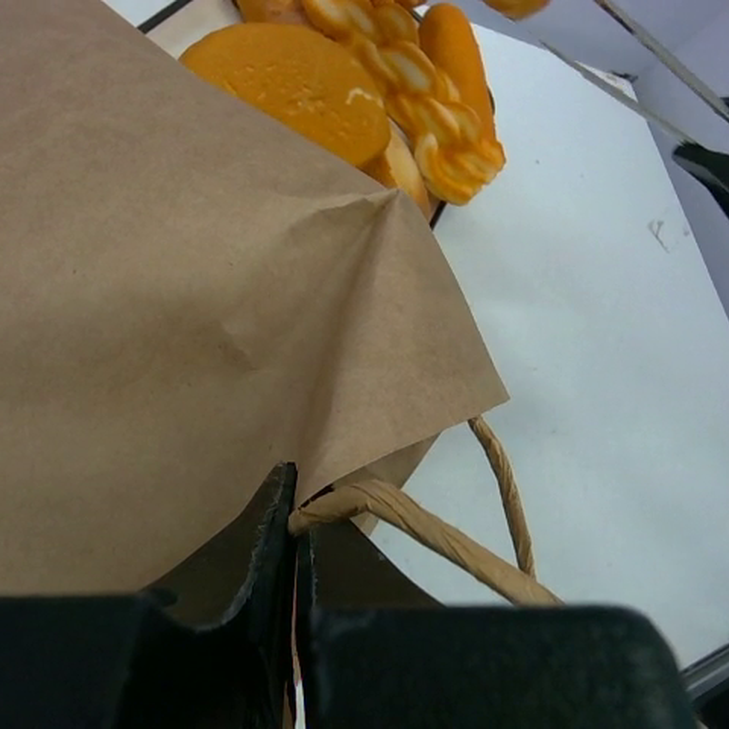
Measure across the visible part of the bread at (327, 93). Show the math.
True size ≈ 13.1 cm
Opposite edges: (217, 30), (389, 129)
Size in the image = sqrt((389 - 217)^2 + (129 - 30)^2) = 198 px
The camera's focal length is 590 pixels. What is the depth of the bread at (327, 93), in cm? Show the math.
Depth = focal length * true size / size in the image = 590 * 13.1 / 198 = 39.0 cm
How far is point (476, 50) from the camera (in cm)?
55.0
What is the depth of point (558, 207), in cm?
64.1
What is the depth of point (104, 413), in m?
0.21
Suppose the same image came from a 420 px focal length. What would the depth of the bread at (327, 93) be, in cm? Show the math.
Depth = focal length * true size / size in the image = 420 * 13.1 / 198 = 27.8 cm
